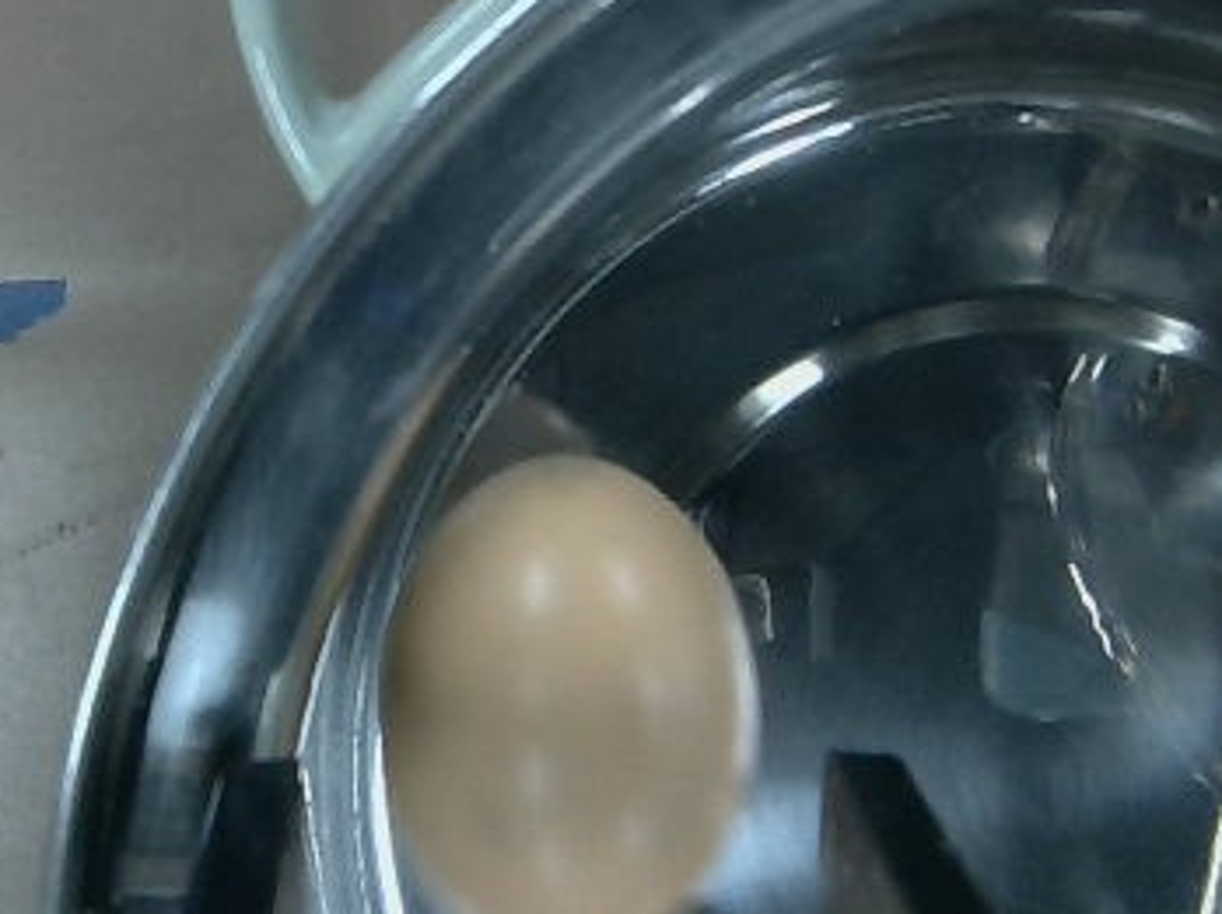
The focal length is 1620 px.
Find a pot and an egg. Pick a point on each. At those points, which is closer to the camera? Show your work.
Pot: at (996, 173), depth ≈ 22.3 cm
Egg: at (568, 688), depth ≈ 19.6 cm
Compare the depths: 19.6 < 22.3
Closer: egg
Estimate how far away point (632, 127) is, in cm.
15.5
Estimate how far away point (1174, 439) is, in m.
0.236
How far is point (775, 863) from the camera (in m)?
0.240
